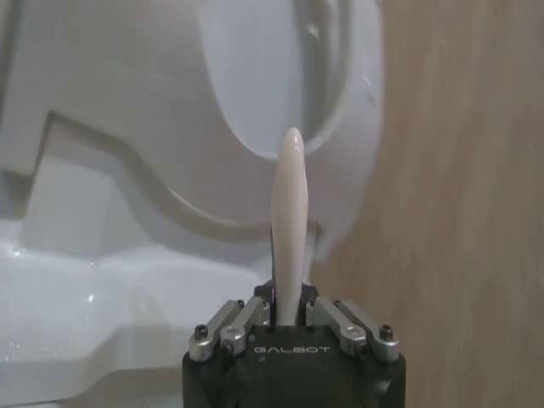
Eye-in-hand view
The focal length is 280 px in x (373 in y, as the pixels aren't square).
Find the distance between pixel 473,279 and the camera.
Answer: 20.6 inches
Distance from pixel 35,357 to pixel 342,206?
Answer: 13.5 inches
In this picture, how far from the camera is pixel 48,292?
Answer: 8.1 inches
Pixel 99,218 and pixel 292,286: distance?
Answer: 7.4 inches
